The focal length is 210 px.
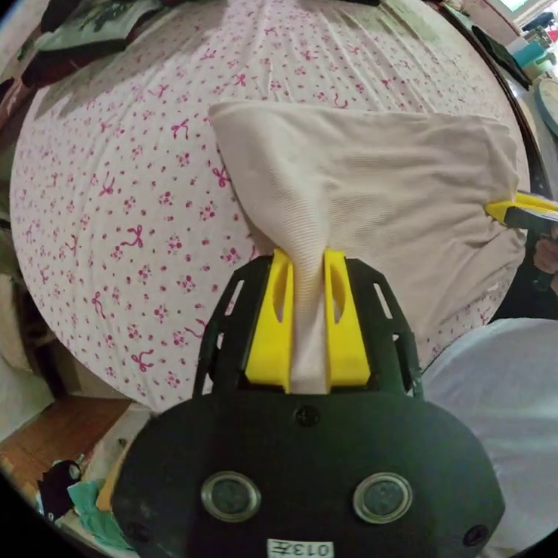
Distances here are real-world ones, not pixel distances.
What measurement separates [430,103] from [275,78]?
0.710 feet

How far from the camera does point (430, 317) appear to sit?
0.194m

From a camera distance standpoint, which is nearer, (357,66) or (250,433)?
(250,433)

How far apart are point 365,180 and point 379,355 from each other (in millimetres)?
176

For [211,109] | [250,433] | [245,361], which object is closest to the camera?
[250,433]

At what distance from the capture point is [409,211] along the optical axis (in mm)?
185

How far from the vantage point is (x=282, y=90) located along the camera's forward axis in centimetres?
16.9

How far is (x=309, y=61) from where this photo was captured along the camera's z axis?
0.544ft

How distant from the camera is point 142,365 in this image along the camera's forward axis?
0.600 ft

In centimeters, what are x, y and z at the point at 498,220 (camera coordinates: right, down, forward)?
(29.1, -6.9, 17.6)

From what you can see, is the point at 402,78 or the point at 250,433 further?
the point at 402,78

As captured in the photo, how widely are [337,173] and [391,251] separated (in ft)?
0.313

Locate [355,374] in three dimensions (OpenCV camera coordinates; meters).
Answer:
(0.024, 0.032, 0.063)

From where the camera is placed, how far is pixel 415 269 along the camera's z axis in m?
0.196

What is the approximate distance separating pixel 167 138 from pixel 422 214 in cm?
27.9

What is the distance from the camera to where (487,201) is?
0.586 ft

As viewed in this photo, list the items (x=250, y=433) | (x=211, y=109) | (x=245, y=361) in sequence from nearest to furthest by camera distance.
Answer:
(x=250, y=433) < (x=245, y=361) < (x=211, y=109)

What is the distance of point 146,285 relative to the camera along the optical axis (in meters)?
0.178

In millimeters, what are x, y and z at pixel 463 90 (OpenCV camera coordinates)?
(314, -323, 175)

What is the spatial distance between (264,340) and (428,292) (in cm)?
20.7

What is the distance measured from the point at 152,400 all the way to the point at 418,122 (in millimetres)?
431

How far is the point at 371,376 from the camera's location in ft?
0.205

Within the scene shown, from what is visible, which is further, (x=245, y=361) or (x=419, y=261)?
(x=419, y=261)
